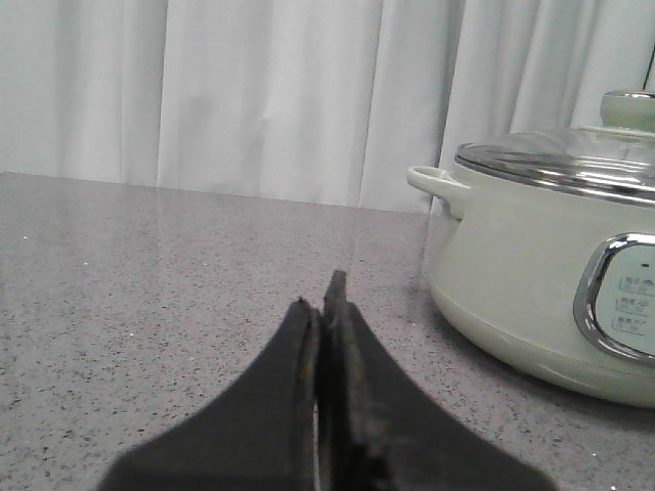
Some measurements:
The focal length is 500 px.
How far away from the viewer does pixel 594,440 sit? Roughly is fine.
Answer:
about 28 cm
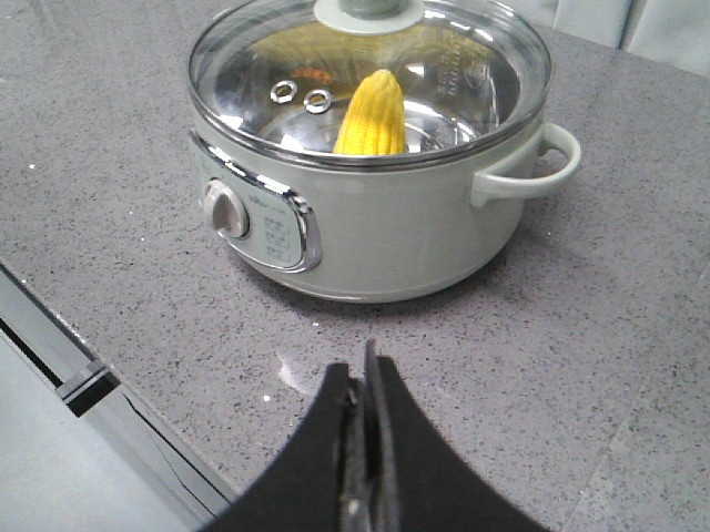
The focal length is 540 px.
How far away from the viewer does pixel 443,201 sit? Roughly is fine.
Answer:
about 31 cm
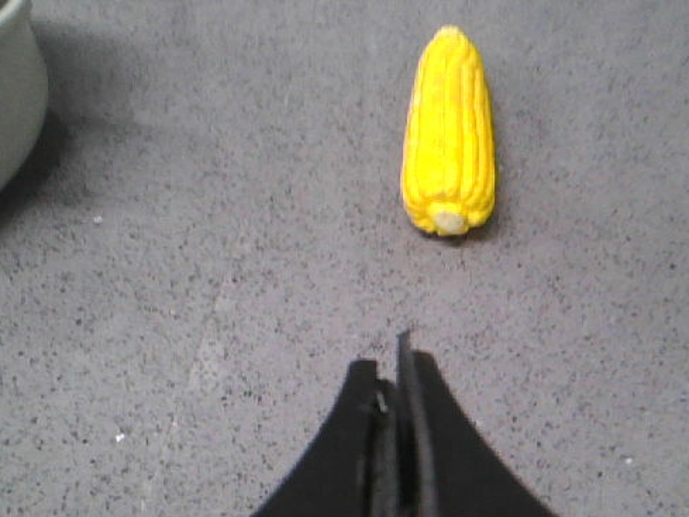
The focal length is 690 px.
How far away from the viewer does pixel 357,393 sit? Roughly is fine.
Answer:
about 10 cm
